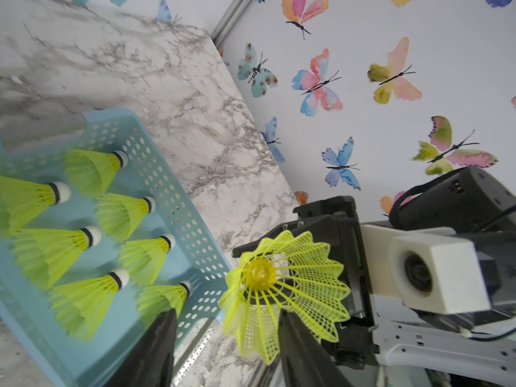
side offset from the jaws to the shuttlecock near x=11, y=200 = left: 22.0cm
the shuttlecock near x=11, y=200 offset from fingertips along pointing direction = 13.5cm
